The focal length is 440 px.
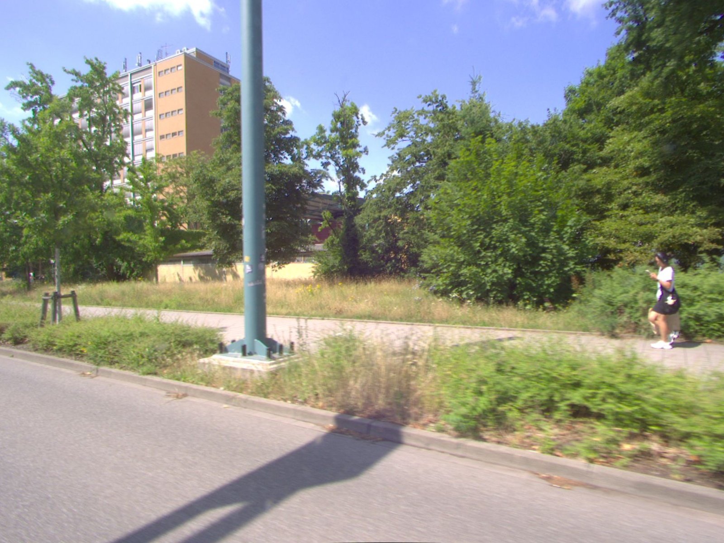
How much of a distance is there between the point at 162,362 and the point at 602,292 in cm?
872

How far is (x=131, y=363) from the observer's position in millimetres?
7181

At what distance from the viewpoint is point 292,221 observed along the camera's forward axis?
23148 mm

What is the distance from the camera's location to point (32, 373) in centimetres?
770

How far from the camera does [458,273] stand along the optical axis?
14.5 metres

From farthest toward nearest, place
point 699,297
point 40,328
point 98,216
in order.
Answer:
1. point 98,216
2. point 40,328
3. point 699,297

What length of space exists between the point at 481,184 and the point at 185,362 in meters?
12.1

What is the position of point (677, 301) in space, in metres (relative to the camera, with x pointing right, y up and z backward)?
(5.28, -0.47, -7.18)

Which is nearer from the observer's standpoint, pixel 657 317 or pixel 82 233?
pixel 657 317

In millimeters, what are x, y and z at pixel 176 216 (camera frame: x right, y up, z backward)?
(-15249, 4371, -37663)

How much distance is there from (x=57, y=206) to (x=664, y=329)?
1249 cm

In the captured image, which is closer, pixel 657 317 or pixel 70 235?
pixel 657 317

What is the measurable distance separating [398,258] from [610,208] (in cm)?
1218

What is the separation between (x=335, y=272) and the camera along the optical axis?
30442 millimetres

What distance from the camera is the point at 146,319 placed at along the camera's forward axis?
30.4 ft

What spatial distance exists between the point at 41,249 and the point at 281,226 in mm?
22525

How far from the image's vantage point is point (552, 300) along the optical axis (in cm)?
1341

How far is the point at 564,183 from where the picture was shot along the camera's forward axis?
1965 cm

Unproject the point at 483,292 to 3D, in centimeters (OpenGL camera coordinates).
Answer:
(353, -61, -1275)

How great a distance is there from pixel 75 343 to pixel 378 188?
17.4m

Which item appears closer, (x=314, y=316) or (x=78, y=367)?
(x=78, y=367)

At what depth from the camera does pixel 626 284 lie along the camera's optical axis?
925cm

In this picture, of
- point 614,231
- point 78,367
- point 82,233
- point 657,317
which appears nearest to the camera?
point 657,317
